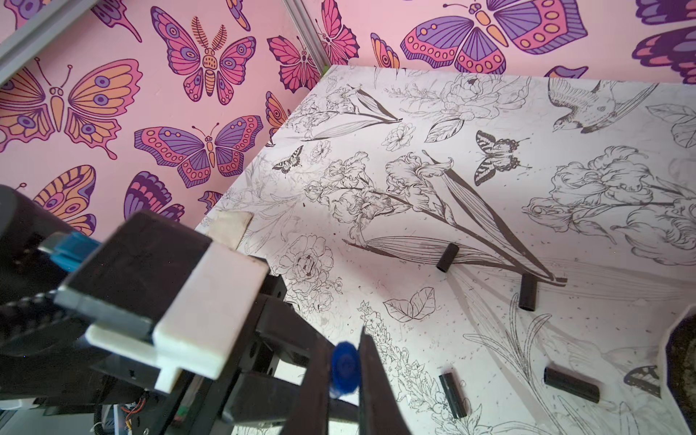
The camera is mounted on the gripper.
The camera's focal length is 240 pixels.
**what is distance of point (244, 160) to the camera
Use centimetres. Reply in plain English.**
The depth of point (244, 160) is 71.8 centimetres.

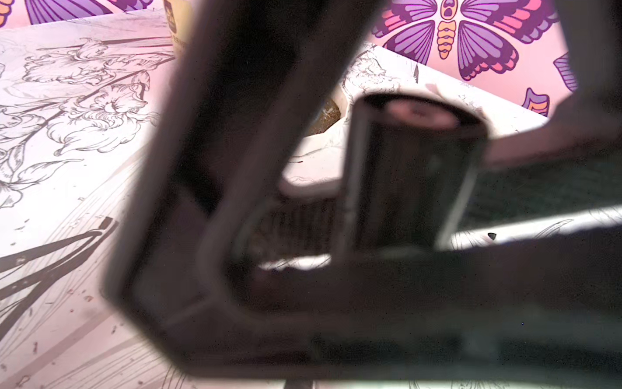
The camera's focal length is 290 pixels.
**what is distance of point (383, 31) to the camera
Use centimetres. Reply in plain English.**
The depth of point (383, 31) is 52.6 centimetres.

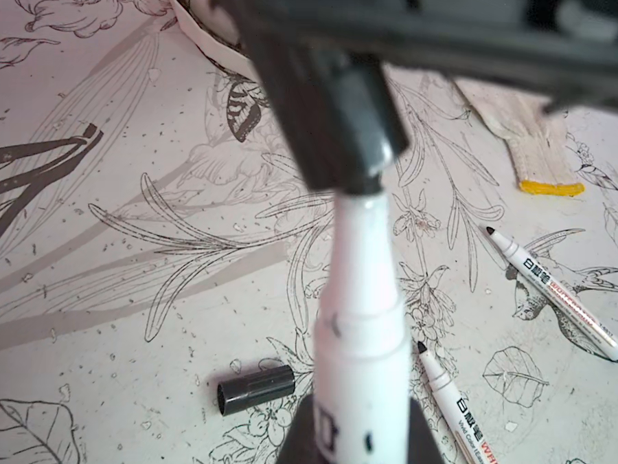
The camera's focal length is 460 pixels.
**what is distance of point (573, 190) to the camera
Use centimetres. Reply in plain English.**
The depth of point (573, 190) is 37.9 centimetres.

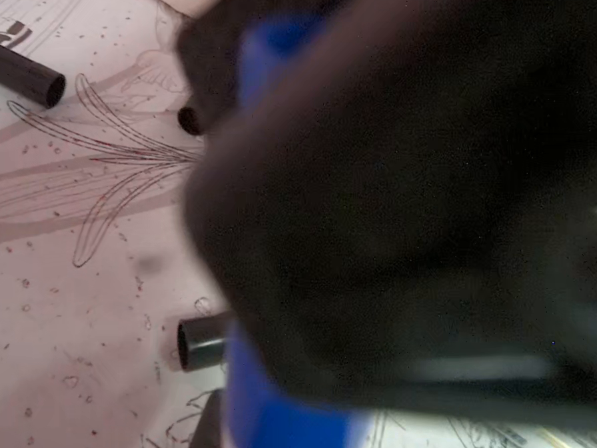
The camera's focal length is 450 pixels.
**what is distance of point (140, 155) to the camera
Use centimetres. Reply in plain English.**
The depth of point (140, 155) is 17.2 centimetres.

